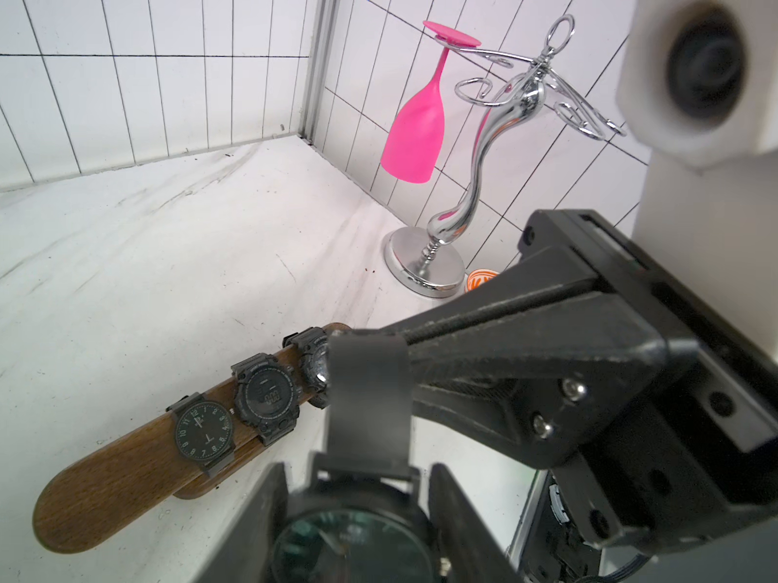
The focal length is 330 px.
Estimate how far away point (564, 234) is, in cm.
11.4
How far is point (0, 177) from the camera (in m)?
0.41
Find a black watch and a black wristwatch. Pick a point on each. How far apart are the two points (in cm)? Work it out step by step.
Black watch: at (311, 341), depth ≈ 29.2 cm
Black wristwatch: at (269, 393), depth ≈ 25.9 cm
Gap across the image ≈ 4.6 cm
Depth gap = 29.2 - 25.9 = 3.3 cm
Distance = √(gap across the image² + depth gap²) = √(4.6² + 3.3²) = 5.7 cm
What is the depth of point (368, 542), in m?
0.07
